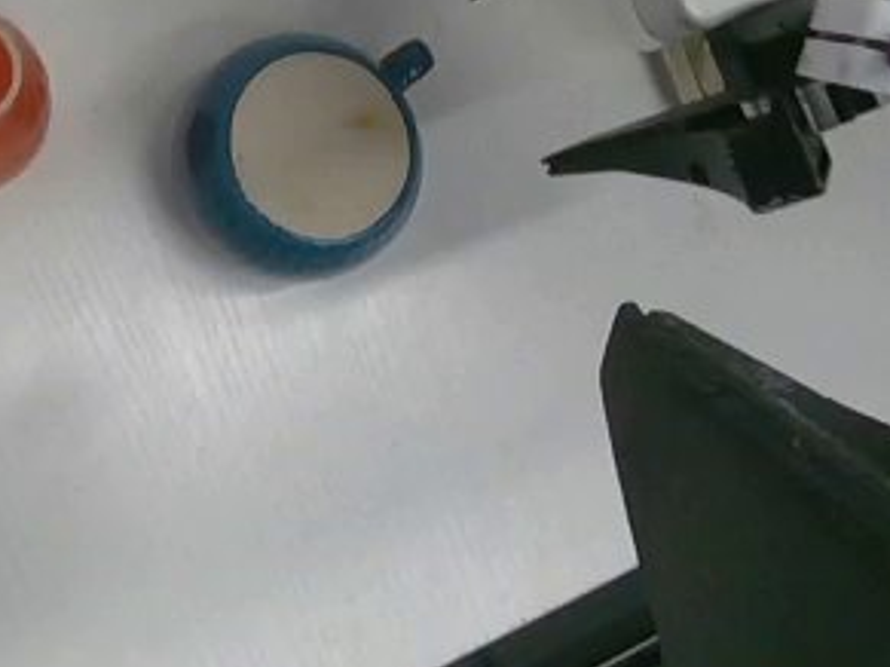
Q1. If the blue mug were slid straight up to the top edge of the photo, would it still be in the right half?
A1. no

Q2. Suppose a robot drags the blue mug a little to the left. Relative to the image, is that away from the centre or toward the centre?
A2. away from the centre

